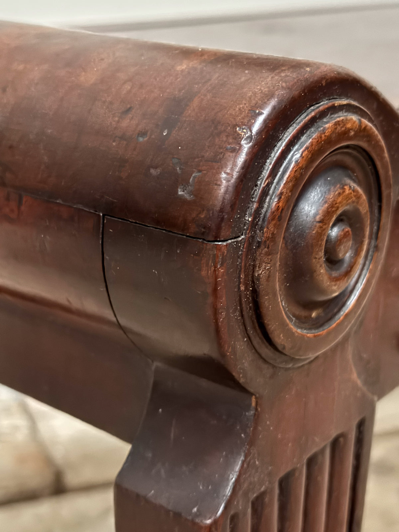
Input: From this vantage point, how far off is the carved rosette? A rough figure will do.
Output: ~10 inches
